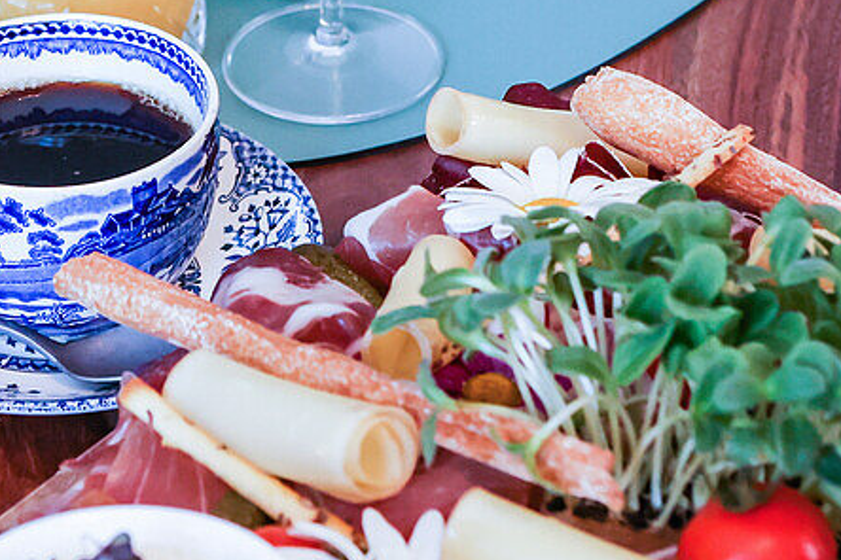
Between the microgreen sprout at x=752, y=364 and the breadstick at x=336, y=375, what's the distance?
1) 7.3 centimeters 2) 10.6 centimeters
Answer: 2
